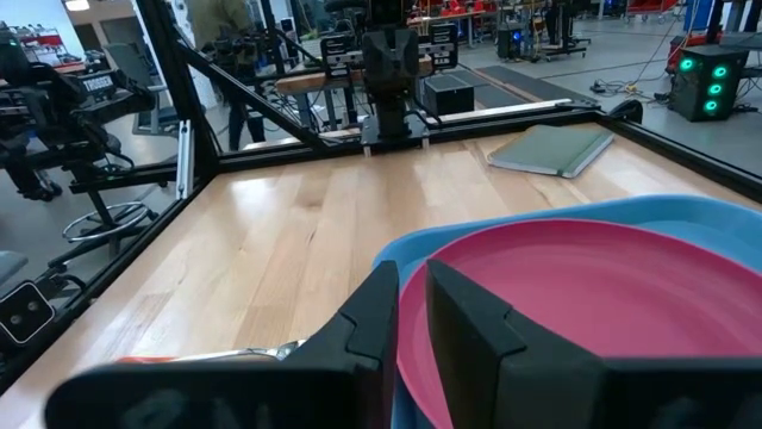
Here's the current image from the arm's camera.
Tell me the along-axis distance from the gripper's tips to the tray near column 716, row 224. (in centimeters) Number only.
25.0

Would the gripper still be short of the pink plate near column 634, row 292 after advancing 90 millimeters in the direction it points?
yes

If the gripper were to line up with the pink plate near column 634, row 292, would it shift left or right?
right

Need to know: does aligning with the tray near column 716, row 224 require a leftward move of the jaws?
no

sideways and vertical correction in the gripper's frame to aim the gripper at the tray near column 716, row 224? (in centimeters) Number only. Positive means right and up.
[31.4, -8.3]

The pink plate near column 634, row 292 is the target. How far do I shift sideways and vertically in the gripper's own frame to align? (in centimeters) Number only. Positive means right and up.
[18.9, -10.8]

